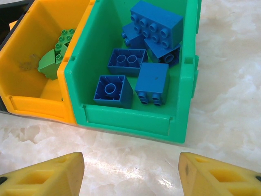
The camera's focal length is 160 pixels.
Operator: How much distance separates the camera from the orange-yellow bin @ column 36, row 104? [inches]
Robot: ~7.9 in.
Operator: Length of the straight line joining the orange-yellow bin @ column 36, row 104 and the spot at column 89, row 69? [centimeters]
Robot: ~8.3 cm.
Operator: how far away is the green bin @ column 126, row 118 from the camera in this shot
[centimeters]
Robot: ~15.9 cm.
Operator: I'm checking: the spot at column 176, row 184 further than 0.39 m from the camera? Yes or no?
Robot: No.
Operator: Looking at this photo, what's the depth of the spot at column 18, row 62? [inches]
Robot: ~8.8 in.
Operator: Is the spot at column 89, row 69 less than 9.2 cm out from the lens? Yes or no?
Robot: No.
